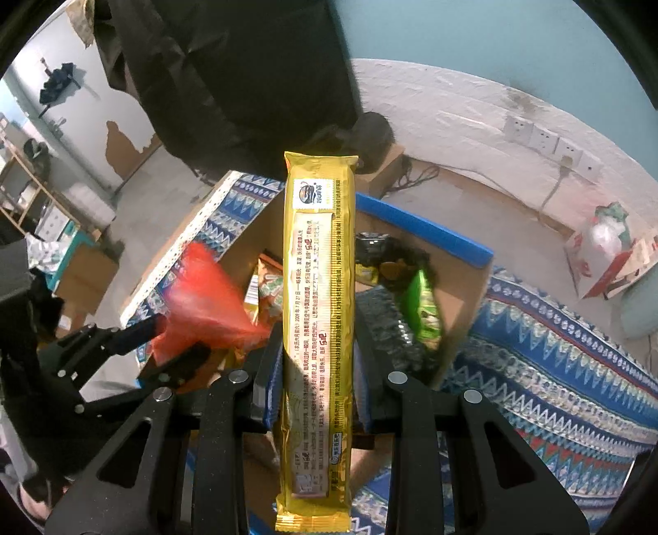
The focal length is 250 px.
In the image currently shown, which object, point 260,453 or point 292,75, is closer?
point 260,453

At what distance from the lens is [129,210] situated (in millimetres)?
1411

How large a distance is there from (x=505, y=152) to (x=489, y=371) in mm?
693

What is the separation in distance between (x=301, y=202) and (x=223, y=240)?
0.354m

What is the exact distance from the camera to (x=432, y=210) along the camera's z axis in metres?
0.765

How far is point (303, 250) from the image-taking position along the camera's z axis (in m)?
0.106

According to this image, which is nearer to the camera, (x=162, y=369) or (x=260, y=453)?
(x=162, y=369)

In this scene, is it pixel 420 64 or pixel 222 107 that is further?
pixel 420 64

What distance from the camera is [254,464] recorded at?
216 millimetres

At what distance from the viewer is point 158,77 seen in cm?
37.6

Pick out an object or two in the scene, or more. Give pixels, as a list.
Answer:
- box (469,313)

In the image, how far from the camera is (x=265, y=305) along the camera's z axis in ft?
0.673

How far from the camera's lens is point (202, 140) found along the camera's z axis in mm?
561

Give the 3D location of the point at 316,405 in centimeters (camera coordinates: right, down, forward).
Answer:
(-0.1, 5.6, 9.2)

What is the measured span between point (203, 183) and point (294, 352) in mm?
1335

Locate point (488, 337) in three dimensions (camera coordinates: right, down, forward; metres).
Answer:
(0.184, 0.077, 0.223)

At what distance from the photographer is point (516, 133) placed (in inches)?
18.83

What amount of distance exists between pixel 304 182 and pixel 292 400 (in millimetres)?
95
